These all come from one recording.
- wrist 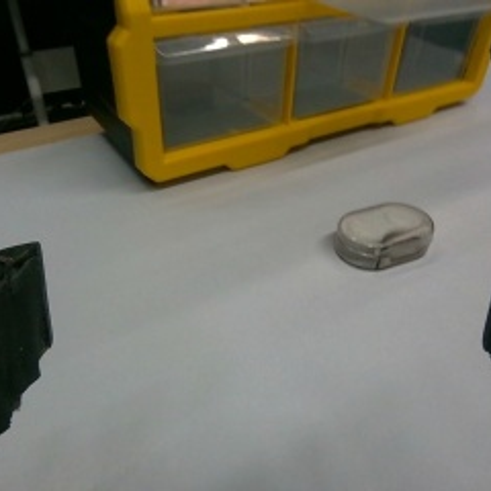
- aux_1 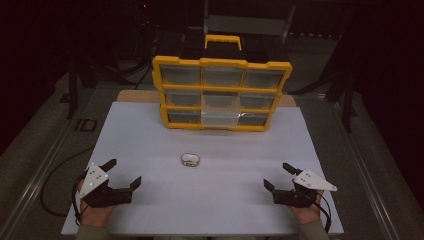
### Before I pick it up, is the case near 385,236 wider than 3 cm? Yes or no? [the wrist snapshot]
Yes.

